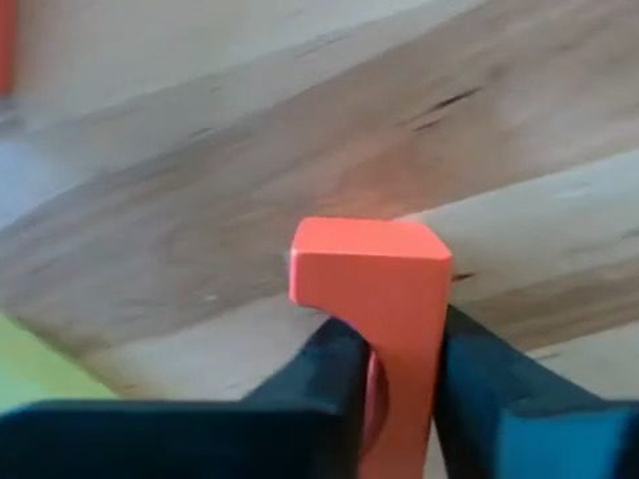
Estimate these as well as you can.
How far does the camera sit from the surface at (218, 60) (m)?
0.099 metres
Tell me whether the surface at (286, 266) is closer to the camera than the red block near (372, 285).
Nope
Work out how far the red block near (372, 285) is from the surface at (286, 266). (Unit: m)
0.035 metres
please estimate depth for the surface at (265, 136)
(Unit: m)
0.102 metres
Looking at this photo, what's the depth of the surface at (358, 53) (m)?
0.096 metres
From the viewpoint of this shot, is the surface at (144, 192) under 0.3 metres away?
Yep
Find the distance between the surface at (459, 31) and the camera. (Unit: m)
0.093 metres
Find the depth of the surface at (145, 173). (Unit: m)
0.106 metres
